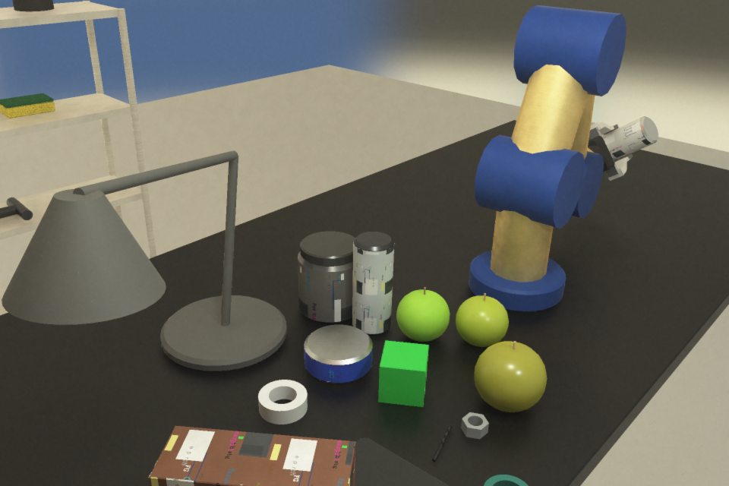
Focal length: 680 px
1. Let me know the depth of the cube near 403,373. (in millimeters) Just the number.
776
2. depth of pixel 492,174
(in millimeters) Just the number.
940
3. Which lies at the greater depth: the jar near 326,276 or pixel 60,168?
pixel 60,168
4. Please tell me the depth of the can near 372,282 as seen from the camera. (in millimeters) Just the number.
882
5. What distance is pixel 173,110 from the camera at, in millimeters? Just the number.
5299
